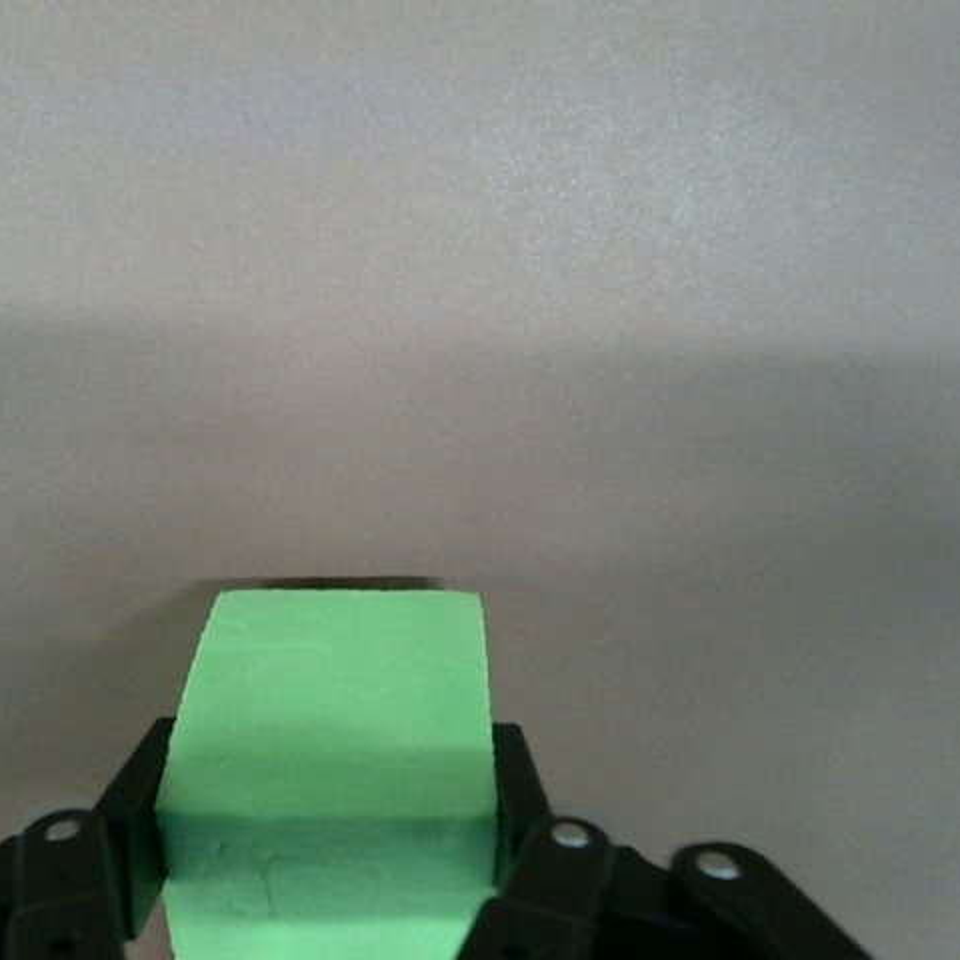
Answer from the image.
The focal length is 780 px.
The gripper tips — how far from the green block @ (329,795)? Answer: 38 millimeters
